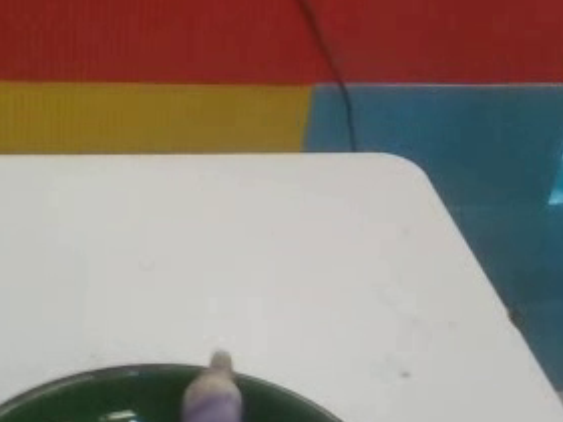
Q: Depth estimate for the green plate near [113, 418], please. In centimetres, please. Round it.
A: 61 cm.
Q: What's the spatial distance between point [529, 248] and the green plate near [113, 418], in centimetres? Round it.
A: 84 cm.
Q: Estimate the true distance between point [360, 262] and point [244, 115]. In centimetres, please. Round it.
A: 41 cm.
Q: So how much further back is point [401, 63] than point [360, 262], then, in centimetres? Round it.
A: 39 cm.
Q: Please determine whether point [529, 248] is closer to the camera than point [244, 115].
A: No.
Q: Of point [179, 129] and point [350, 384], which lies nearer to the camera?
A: Point [350, 384].
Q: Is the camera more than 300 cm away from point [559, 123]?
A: No.
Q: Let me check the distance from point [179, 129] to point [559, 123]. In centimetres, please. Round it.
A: 40 cm.
